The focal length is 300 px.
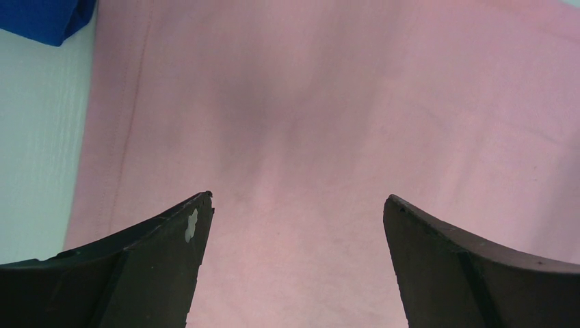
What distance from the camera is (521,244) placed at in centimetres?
31.2

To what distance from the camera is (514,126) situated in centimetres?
25.5

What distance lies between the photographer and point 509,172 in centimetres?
27.2

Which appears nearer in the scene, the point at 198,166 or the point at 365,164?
the point at 198,166

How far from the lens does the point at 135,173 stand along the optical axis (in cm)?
17.7

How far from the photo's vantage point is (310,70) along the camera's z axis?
7.43 inches

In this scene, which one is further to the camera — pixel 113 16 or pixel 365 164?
pixel 365 164

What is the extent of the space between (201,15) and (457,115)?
0.654ft

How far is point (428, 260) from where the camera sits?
97mm

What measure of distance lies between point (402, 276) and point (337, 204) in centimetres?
10.7

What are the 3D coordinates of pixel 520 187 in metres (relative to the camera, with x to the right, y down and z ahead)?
(0.218, 0.023, 0.283)

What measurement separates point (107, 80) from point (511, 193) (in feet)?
1.12

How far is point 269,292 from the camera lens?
23.4 centimetres

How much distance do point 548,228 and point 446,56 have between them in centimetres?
24.5

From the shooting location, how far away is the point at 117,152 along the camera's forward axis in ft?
0.56

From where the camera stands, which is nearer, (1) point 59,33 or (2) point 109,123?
(1) point 59,33

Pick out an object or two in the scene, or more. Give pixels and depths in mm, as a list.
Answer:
- blue t-shirt (44, 17): 126 mm
- pink t-shirt (328, 123): 204 mm

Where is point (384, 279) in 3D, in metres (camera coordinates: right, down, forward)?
(0.081, 0.105, 0.267)
